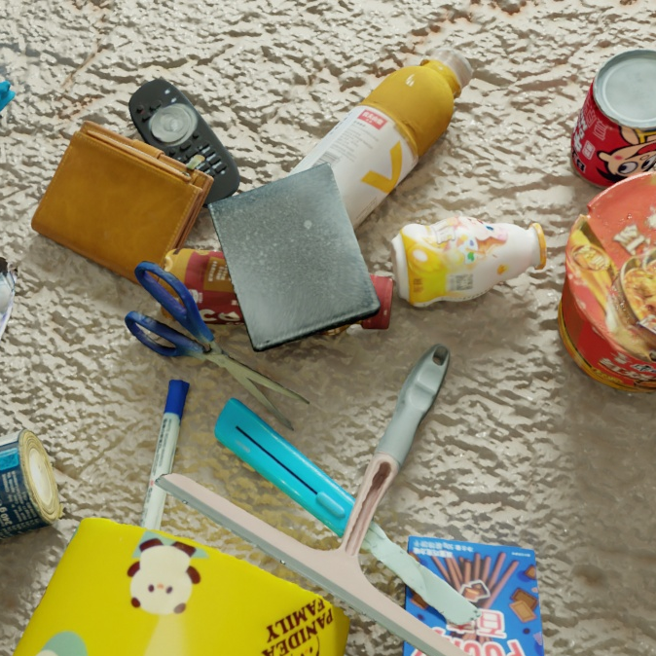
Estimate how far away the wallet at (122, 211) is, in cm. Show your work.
Opposite edges: (56, 170), (187, 236)
Actual size ~ 12.2 cm
Size in the image = sqrt((187 - 56)**2 + (236 - 170)**2) = 147 px
Focal length ~ 890 px
Depth = focal length * actual size / size in the image = 890 * 12.2 / 147 = 73.9 cm
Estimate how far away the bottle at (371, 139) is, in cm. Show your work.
Opposite edges: (337, 185), (464, 58)
Actual size ~ 14.3 cm
Size in the image = sqrt((464 - 337)**2 + (185 - 58)**2) = 180 px
Depth = focal length * actual size / size in the image = 890 * 14.3 / 180 = 70.7 cm
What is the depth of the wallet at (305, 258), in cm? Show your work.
Opposite edges: (269, 182), (318, 332)
Actual size ~ 11.5 cm
Size in the image = sqrt((318 - 269)**2 + (332 - 182)**2) = 158 px
Depth = focal length * actual size / size in the image = 890 * 11.5 / 158 = 64.8 cm
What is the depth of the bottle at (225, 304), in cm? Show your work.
Opposite edges: (164, 269), (392, 291)
Actual size ~ 17.7 cm
Size in the image = sqrt((392 - 164)**2 + (291 - 269)**2) = 229 px
Depth = focal length * actual size / size in the image = 890 * 17.7 / 229 = 68.8 cm
